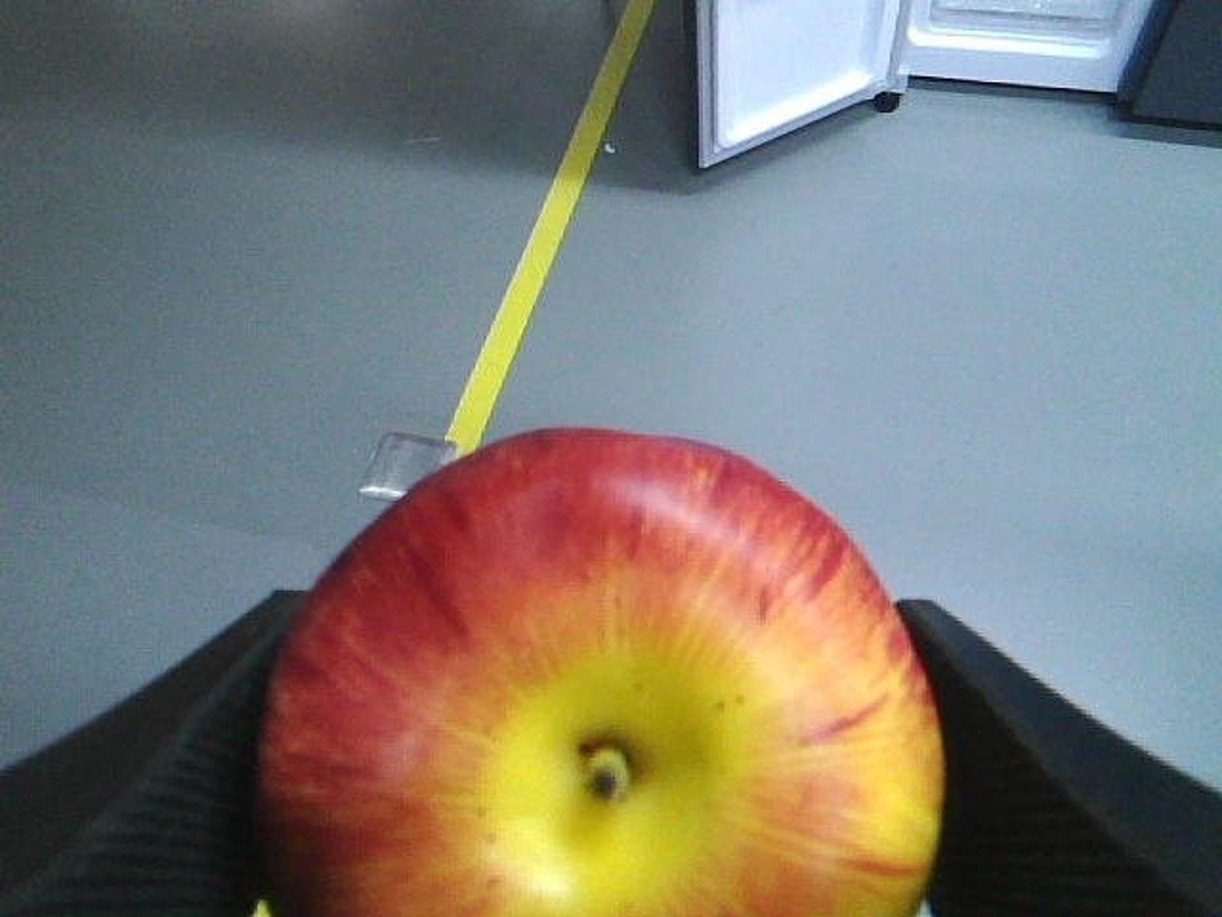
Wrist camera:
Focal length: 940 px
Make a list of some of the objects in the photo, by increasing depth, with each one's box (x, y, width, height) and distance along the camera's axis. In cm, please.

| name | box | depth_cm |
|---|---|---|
| clear plastic piece | [359, 432, 95, 69] | 139.7 |
| white refrigerator | [695, 0, 460, 166] | 147.9 |

